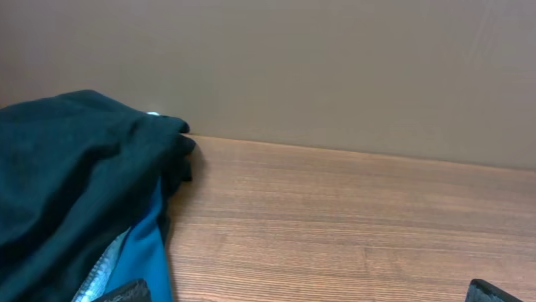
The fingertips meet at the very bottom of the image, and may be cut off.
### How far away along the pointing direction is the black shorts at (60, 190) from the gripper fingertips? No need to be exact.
Something like 18 centimeters.

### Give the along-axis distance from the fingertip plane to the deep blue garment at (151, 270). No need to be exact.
16 centimeters ahead.

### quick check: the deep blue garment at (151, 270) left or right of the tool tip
Should be left.

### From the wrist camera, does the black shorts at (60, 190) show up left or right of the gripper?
Left, I think.

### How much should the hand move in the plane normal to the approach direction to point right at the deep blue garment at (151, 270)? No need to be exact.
Move 15 centimeters to the left and 13 centimeters down.

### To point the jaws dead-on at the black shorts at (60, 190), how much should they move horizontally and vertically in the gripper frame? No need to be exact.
To line the gripper up with the black shorts at (60, 190) in its own frame, it should move 22 centimeters to the left and 6 centimeters down.

